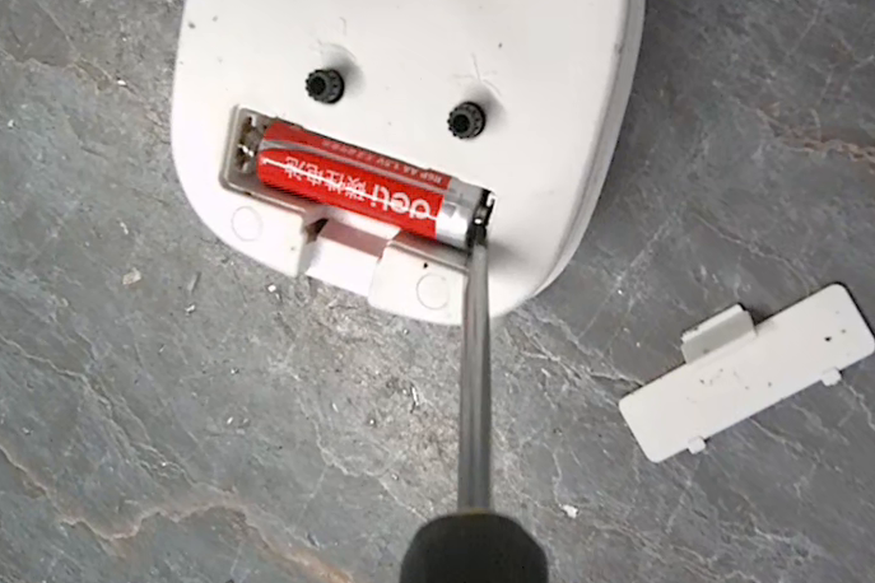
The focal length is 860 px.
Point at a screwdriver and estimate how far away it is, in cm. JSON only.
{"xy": [473, 560], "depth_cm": 8.4}
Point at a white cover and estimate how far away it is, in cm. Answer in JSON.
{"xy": [746, 369], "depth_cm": 19.7}
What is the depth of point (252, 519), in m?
0.237
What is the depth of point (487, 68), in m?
0.165
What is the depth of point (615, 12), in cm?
15.8
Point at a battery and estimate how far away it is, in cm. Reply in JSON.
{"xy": [358, 189], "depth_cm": 17.6}
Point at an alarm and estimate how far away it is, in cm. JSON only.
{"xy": [428, 17], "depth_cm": 16.6}
